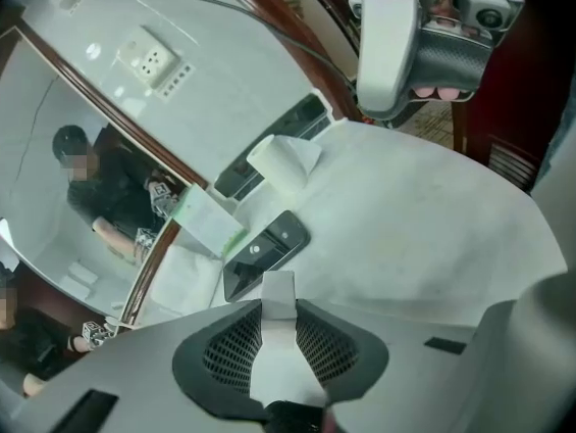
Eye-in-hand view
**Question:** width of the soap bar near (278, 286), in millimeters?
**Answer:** 26 millimeters

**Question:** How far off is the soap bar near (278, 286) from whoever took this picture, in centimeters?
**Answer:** 11.5 centimeters

